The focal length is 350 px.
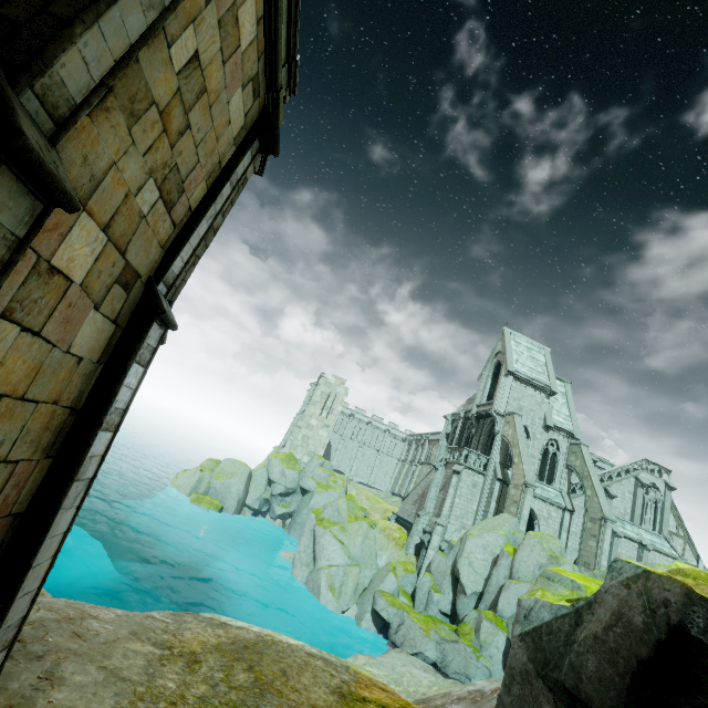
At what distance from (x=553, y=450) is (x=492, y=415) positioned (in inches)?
264

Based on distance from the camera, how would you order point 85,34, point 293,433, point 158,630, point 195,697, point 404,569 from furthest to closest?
point 293,433, point 404,569, point 158,630, point 195,697, point 85,34

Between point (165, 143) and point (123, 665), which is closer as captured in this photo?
point (165, 143)

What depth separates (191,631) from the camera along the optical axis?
8.79m

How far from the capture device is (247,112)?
23.5ft

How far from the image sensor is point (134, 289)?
5.90 metres

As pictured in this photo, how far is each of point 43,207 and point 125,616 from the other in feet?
32.1

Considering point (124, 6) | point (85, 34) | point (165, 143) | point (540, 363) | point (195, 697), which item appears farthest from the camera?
point (540, 363)

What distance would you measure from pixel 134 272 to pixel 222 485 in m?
41.7

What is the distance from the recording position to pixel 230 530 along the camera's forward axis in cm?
4012

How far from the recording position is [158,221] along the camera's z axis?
5887mm

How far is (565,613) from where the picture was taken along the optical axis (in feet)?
22.9

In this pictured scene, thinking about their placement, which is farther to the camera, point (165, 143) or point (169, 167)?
point (169, 167)

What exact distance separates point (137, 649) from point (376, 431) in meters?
60.6

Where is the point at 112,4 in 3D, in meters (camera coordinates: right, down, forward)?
(-2.28, -3.29, 3.34)

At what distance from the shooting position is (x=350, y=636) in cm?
2425

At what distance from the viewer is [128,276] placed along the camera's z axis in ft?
18.4

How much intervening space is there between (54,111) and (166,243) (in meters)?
3.19

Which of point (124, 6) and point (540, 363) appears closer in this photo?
point (124, 6)

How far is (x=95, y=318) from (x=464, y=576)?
84.0 feet

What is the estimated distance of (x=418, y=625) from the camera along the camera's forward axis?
21312mm

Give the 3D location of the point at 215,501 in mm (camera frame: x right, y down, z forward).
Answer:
(-15945, 16961, 40656)

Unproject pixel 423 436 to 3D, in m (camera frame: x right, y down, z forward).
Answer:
(11.65, 13.88, 59.62)
